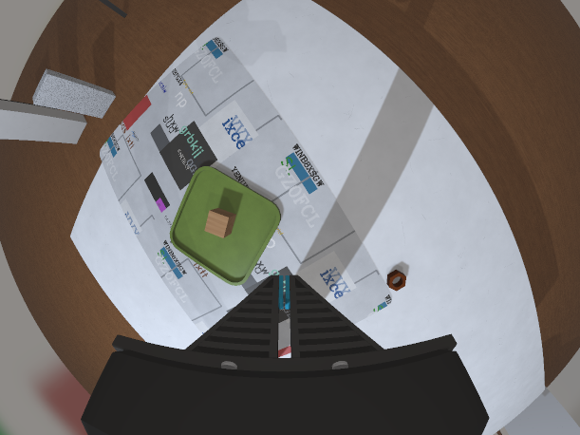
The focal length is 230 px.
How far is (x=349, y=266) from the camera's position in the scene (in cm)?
39.5

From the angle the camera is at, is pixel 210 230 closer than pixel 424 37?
Yes

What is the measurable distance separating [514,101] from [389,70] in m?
1.490

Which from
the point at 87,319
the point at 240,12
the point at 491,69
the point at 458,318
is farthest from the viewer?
the point at 87,319

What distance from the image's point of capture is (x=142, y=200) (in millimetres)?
422

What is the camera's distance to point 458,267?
372 mm

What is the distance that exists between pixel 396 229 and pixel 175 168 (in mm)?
424

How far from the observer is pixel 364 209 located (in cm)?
37.8

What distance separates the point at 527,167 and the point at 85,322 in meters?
3.964

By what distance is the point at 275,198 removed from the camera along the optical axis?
391 mm

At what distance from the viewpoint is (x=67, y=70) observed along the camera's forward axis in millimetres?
1170

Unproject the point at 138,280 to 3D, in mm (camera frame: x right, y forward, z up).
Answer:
(-361, 457, -152)

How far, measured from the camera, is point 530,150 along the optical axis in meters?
0.905

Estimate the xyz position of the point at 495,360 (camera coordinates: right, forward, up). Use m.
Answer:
(0.603, 0.392, -0.420)

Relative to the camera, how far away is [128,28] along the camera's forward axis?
1.063 metres

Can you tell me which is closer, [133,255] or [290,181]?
[290,181]

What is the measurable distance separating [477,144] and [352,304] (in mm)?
1240

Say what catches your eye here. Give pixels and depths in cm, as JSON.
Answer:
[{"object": "tray", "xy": [246, 230], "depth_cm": 40.2}, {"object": "nut", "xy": [399, 282], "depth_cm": 38.5}, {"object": "cube", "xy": [220, 222], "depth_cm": 36.6}]
